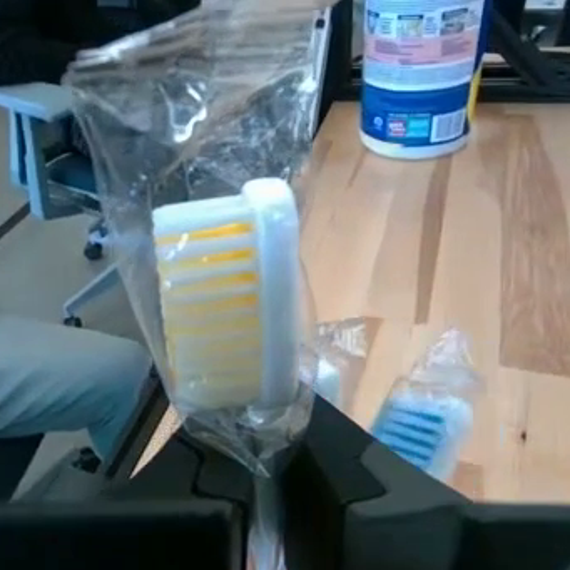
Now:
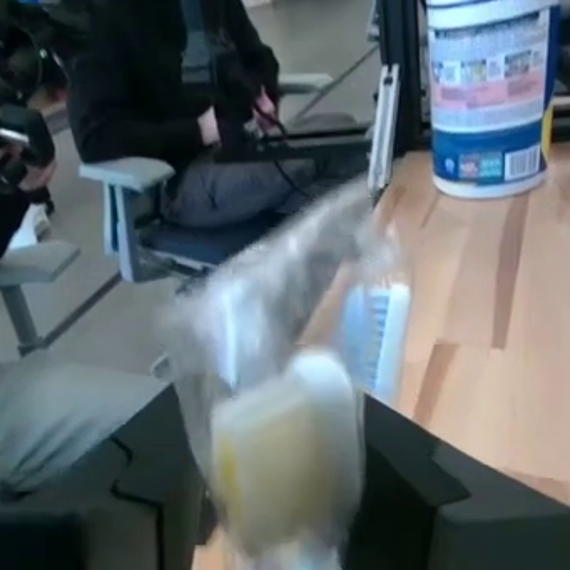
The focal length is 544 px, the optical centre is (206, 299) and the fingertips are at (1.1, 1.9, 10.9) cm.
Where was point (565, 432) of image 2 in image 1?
[480, 413]
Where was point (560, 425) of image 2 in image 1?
[476, 406]
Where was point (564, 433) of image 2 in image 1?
[479, 414]
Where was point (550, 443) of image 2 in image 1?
[467, 425]
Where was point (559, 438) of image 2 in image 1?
[475, 420]
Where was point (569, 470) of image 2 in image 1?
[484, 453]
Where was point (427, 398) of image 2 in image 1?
[351, 376]
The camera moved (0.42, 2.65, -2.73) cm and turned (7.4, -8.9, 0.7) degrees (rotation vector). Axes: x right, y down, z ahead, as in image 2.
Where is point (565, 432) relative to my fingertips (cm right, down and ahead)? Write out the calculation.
In image 1: (480, 413)
Lens distortion: small
Corrected for the turn = (480, 413) rotated by (-7.4, 8.9, -0.7) degrees = (612, 500)
Parallax in y = 500 - 432 = 68 px
Pixels from centre = 500 - 299 = 201 px
Depth = (focal length * move down - pixels from centre * move ahead) / parallax = (544 * 2.65 - 201 * (-2.73)) / 68 = (1441.6 - (-548.73)) / 68 = 1990.33 / 68 = 29.3 cm
Right of the camera: about 19.6 cm
Down from the camera: about 7.2 cm
From the fingertips = (right, down, depth) - fingertips = (19.6, 7.2, 29.3) - (1.1, 1.9, 10.9) = (18.5, 5.3, 18.4) cm
Would closing now pinch that exact spot? no
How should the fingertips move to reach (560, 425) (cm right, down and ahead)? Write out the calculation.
In image 1: (476, 406)
Lens distortion: small
Corrected for the turn = (476, 406) rotated by (-7.4, 8.9, -0.7) degrees = (606, 492)
Parallax in y = 492 - 425 = 67 px
Pixels from centre = 492 - 299 = 193 px
Depth = (focal length * move down - pixels from centre * move ahead) / parallax = (544 * 2.65 - 193 * (-2.73)) / 67 = (1441.6 - (-526.89)) / 67 = 1968.49 / 67 = 29.4 cm
Right of the camera: about 19.4 cm
Down from the camera: about 6.9 cm
From the fingertips = (right, down, depth) - fingertips = (19.4, 6.9, 29.4) - (1.1, 1.9, 10.9) = (18.3, 5.0, 18.5) cm
Would closing now pinch that exact spot? no
